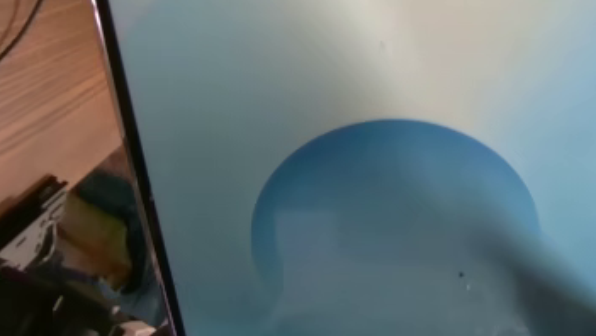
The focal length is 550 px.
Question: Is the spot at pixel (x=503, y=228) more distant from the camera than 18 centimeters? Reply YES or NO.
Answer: NO.

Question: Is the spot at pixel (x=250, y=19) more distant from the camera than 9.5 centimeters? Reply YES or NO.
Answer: NO.

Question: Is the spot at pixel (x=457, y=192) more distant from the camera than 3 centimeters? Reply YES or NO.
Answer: YES.

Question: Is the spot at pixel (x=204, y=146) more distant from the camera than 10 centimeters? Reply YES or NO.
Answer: NO.

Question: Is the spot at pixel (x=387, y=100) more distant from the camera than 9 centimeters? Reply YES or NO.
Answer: NO.

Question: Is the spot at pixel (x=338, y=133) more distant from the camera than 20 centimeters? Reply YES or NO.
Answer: NO.

